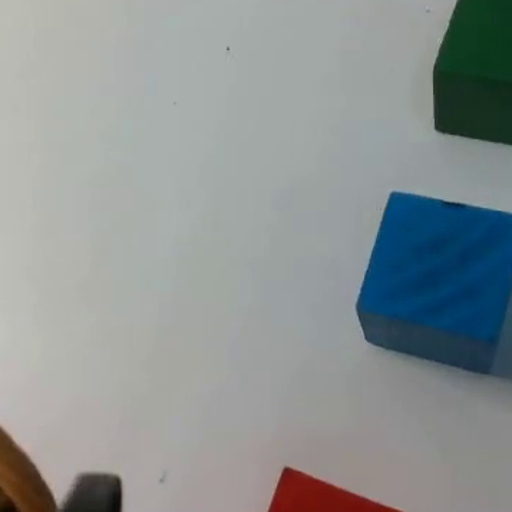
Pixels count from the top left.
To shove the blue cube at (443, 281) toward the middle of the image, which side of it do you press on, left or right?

Right.

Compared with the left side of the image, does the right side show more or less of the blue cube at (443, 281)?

More.

